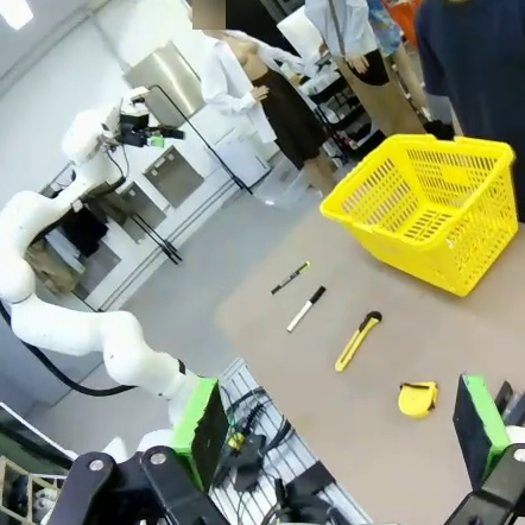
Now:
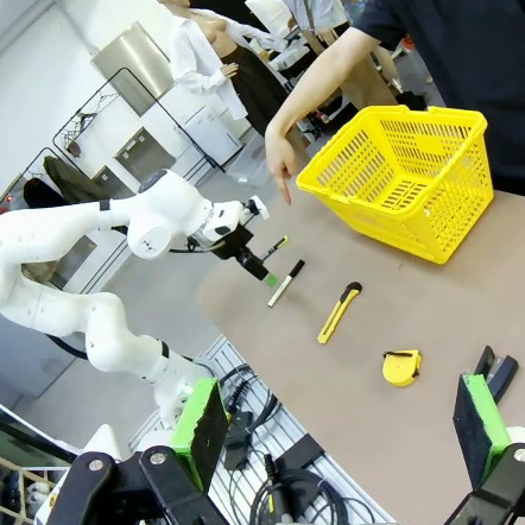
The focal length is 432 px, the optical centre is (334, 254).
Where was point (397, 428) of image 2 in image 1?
[409, 460]
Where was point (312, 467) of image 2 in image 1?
[323, 494]
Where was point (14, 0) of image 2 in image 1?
[49, 13]
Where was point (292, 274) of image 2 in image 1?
[312, 300]
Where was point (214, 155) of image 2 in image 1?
[242, 176]
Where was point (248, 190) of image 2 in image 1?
[274, 213]
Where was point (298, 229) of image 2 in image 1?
[321, 255]
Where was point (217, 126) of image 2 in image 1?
[247, 148]
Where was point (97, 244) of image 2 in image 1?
[122, 258]
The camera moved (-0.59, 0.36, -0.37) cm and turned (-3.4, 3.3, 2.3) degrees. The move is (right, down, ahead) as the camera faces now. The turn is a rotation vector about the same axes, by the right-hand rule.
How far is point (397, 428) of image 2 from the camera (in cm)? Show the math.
Same point in image 1: (409, 460)
Lens distortion: too large to triangulate
Depth by eye ≈ 63.5 cm
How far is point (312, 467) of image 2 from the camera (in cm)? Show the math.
Same point in image 1: (323, 494)
Lens distortion: too large to triangulate
Depth by eye ≈ 82.4 cm
